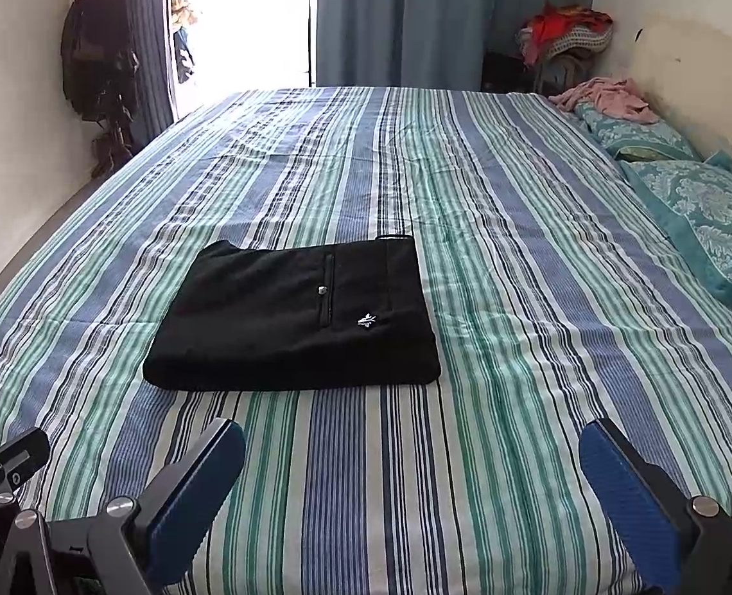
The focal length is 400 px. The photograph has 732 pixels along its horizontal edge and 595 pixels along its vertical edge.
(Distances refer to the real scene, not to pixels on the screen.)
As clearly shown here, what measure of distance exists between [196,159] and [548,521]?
109.2cm

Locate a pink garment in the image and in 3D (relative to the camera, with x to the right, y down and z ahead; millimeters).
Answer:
[609,98], at (901, -774, 1156)

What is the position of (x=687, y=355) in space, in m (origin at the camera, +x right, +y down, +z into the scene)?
(0.452, 0.081, 0.420)

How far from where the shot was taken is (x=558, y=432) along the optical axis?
0.353 meters

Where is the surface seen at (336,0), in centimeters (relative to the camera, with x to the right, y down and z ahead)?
(-23.4, -177.1, 187.6)

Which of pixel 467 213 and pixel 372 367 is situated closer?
pixel 372 367

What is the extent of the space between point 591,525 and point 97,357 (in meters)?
0.610

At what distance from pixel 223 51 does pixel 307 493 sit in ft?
11.333

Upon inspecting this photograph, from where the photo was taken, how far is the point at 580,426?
1.169 ft

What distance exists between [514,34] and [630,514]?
8.875ft

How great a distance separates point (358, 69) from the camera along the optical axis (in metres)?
2.197

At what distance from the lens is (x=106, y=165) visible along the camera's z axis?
7.075ft

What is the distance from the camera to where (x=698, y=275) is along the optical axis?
550 millimetres

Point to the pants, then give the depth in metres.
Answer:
[301,315], 0.423 metres

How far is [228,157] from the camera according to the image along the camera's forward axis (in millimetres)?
961

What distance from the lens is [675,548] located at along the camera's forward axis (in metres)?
0.047

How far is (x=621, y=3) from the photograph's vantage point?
1400 millimetres

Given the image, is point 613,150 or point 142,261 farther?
point 613,150

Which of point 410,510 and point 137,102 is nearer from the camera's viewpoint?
point 410,510
